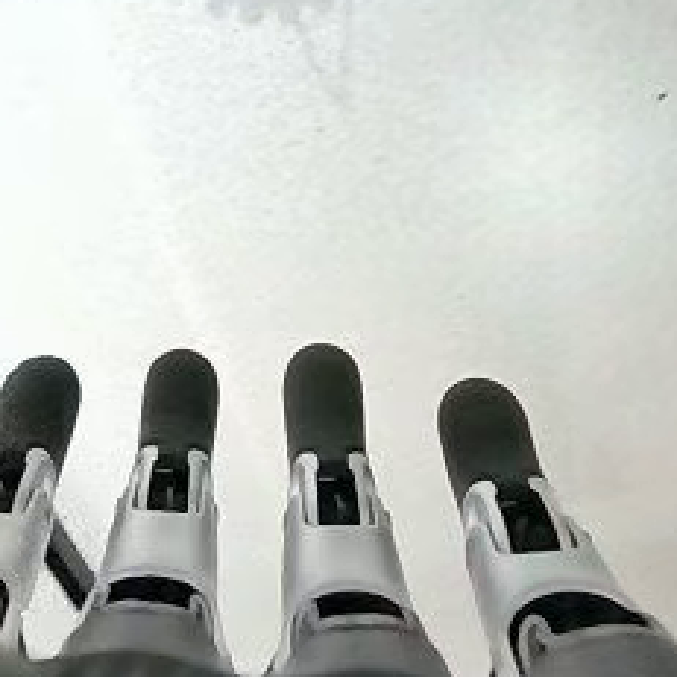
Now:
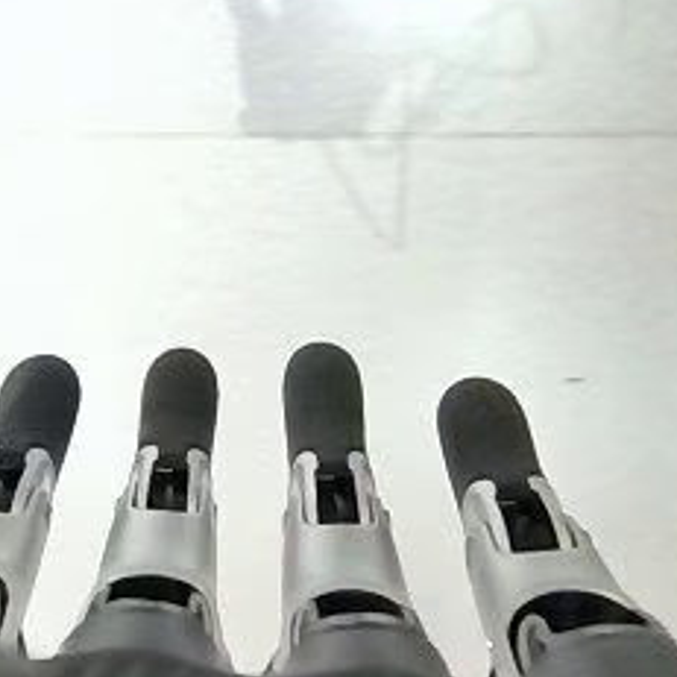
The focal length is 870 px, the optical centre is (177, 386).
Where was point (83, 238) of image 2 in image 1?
[66, 86]
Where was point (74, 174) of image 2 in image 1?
[38, 16]
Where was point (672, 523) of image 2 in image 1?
out of view
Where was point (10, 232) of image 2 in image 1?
out of view
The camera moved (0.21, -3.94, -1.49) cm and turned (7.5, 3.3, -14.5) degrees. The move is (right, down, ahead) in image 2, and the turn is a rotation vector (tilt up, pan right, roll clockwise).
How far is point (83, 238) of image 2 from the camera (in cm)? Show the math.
Match in image 1: (66, 86)
Lens distortion: small
Corrected for the turn = (66, 86) rotated by (-7.5, -3.3, 14.5) degrees = (83, 182)
Shift in y = 182 - 238 = -56 px
Pixels from centre = 182 - 386 = -204 px
Depth = (focal length * move down - pixels from centre * move ahead) / shift = (870 * (-3.94) - (-204) * (-1.49)) / (-56) = (-3427.8 - 303.96) / (-56) = -3731.76 / (-56) = 66.6 cm
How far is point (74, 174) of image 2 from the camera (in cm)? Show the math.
Match in image 1: (38, 16)
Lens distortion: small
Corrected for the turn = (38, 16) rotated by (-7.5, -3.3, 14.5) degrees = (74, 113)
Shift in y = 113 - 174 = -61 px
Pixels from centre = 113 - 386 = -273 px
Depth = (focal length * move down - pixels from centre * move ahead) / shift = (870 * (-3.94) - (-273) * (-1.49)) / (-61) = (-3427.8 - 406.77) / (-61) = -3834.57 / (-61) = 62.9 cm
